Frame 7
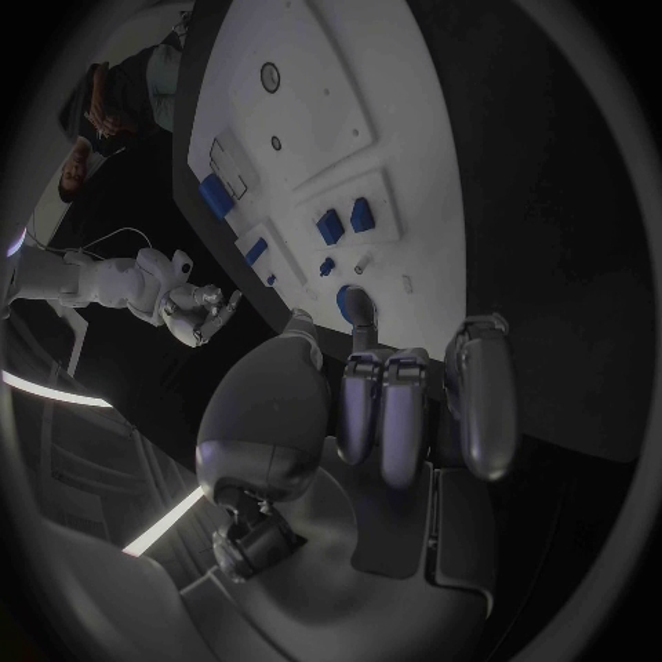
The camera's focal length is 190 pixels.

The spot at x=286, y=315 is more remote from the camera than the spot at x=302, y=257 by 22.9 cm.
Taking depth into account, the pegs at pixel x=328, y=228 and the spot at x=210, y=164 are 21.5 cm apart.
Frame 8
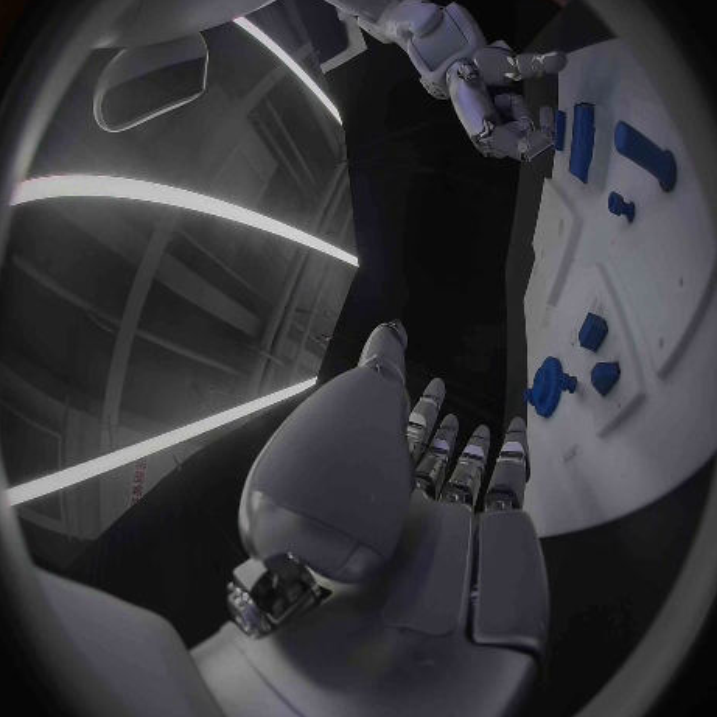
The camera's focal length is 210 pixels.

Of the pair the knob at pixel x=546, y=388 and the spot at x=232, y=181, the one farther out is the spot at x=232, y=181.
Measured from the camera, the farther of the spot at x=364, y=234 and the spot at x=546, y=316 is the spot at x=364, y=234.
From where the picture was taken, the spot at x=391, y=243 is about 154.9 cm away.
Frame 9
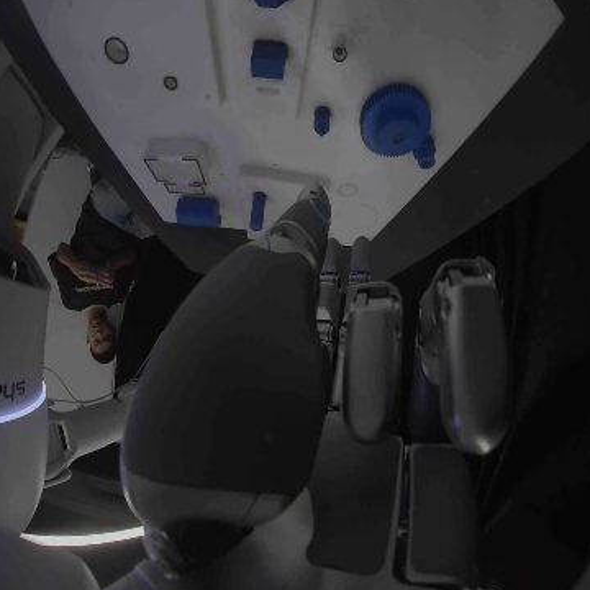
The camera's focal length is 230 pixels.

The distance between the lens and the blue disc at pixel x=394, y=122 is 13.9 cm.
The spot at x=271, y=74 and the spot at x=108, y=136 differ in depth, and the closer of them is the spot at x=271, y=74.
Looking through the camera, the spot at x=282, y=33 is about 10.1 cm away.
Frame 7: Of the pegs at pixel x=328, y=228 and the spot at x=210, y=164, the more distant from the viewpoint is the spot at x=210, y=164.
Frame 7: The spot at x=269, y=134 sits 13.1 cm from the camera.
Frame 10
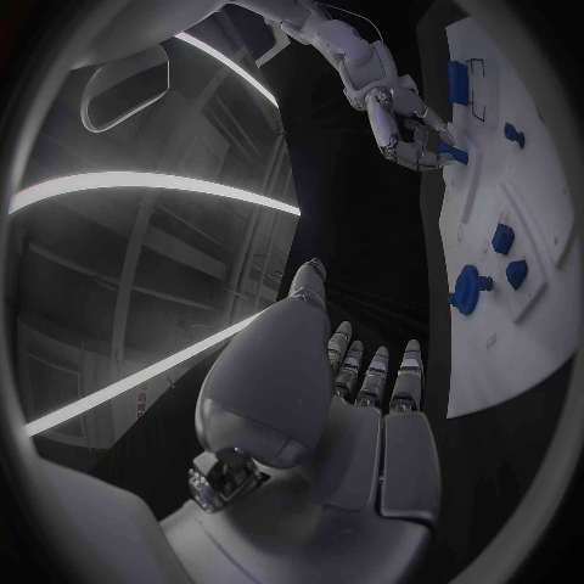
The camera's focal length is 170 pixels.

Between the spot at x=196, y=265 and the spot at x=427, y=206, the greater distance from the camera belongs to the spot at x=196, y=265.
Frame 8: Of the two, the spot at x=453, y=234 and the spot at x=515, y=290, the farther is the spot at x=453, y=234.
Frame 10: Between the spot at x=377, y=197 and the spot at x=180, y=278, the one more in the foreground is the spot at x=377, y=197.
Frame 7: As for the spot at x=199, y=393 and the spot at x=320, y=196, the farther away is the spot at x=199, y=393.
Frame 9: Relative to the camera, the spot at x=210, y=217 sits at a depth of 28.6 cm.
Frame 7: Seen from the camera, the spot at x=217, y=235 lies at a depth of 41.0 cm.
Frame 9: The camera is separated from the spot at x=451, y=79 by 11.0 cm.
